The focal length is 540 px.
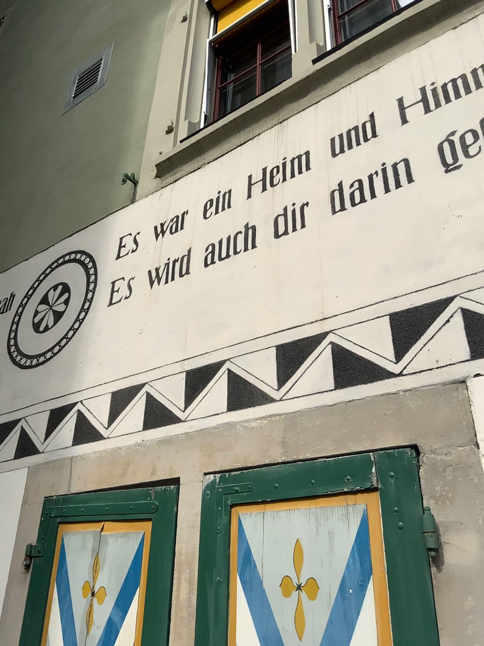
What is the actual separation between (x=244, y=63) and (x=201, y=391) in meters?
2.14

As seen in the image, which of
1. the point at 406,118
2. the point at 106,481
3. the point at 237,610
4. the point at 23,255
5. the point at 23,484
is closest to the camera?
the point at 237,610

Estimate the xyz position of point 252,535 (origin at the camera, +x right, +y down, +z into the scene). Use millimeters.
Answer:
(33, 647, 1594)

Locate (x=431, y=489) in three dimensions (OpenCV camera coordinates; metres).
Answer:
(0.48, 0.44, 1.36)

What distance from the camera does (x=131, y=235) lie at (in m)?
2.65

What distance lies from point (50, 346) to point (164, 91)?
156cm

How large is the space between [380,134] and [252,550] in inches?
57.9

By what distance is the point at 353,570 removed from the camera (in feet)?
4.56

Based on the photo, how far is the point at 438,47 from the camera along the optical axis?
1956mm

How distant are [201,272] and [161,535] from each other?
1008 millimetres

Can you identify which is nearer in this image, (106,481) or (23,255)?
(106,481)

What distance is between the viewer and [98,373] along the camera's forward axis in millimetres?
2334

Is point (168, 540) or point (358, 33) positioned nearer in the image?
point (168, 540)

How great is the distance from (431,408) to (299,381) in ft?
1.40

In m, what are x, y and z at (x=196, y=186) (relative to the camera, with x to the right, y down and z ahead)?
(-0.21, -0.61, 2.52)

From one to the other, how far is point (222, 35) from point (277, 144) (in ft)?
4.65

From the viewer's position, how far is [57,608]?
1.91m

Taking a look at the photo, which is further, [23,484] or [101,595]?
[23,484]

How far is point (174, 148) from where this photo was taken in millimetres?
2730

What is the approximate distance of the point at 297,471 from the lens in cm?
160

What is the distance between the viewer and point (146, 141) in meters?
2.94

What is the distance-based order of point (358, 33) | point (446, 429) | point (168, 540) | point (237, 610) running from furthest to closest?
point (358, 33) > point (168, 540) > point (237, 610) > point (446, 429)

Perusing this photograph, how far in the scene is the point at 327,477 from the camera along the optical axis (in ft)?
5.06
